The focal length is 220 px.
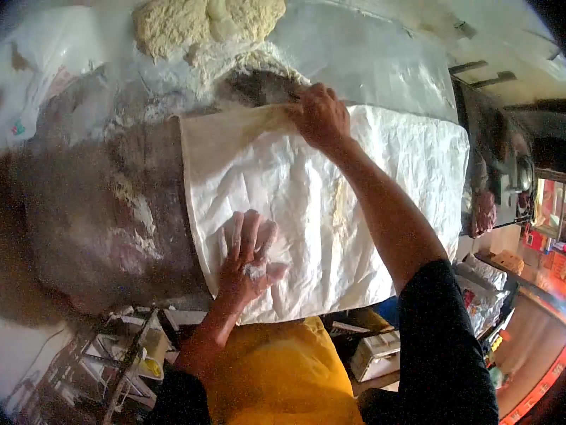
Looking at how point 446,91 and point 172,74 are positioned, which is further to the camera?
point 446,91

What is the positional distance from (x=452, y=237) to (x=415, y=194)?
0.235 meters

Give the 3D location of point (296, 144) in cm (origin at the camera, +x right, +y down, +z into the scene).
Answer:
(2.5, -12.5, 39.0)

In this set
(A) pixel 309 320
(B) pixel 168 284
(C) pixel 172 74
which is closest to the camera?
(C) pixel 172 74

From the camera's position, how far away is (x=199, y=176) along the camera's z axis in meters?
0.384

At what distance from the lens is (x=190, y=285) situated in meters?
0.415

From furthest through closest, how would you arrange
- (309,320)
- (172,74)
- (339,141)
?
(309,320) > (172,74) > (339,141)

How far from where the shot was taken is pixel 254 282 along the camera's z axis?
1.319 feet

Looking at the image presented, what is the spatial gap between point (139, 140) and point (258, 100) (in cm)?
25.6

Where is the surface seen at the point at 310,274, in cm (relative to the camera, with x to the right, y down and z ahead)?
(6.0, 13.2, 45.3)

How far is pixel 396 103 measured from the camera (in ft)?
1.461

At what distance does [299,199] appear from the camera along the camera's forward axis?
41.5 centimetres

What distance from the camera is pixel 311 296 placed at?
470mm

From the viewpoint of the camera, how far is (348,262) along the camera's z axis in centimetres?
46.0

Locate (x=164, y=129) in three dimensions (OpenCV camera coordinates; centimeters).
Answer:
(-23.4, -16.8, 36.3)

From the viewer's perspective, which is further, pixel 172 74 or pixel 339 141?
pixel 172 74

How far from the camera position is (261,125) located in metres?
0.390

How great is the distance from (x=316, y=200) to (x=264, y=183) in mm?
104

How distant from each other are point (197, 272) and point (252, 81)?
403mm

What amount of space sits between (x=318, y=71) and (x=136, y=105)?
40.1 centimetres

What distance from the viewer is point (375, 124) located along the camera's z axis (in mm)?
424

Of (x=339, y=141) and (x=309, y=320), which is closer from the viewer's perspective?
(x=339, y=141)

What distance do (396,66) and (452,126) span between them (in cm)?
23.8
